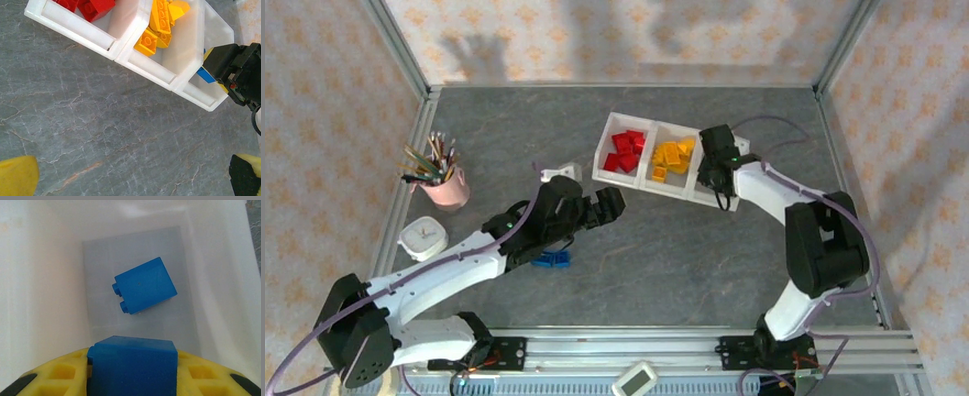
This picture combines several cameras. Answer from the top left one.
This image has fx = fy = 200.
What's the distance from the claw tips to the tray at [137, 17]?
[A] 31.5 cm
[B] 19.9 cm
B
